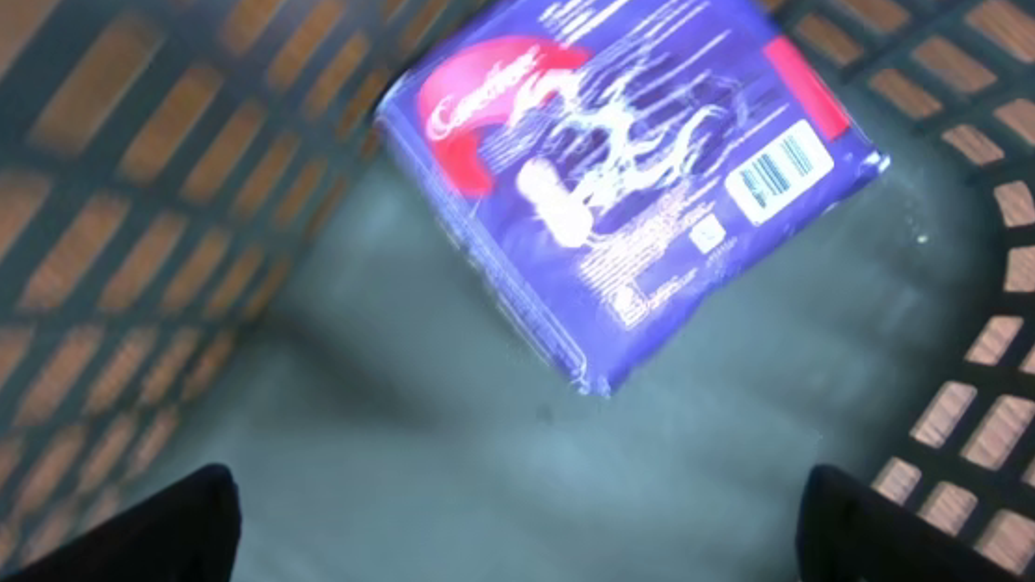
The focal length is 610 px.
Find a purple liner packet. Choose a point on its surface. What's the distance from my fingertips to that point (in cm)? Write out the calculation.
Where the fingertips would meet: pixel (503, 500), depth ≈ 9.5 cm
Purple liner packet: pixel (624, 138), depth ≈ 19.0 cm
Forward = object depth − fingertip depth = 19.0 − 9.5 = 9.5 cm
Right of the fingertips ≈ 3.7 cm
Down from the fingertips ≈ -8.0 cm
Distance = √(forward² + right² + down²) = √(9.5² + 3.7² + (-8.0)²) = 13.0 cm
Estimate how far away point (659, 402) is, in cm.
24.5
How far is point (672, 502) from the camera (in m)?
0.243
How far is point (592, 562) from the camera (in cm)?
24.2
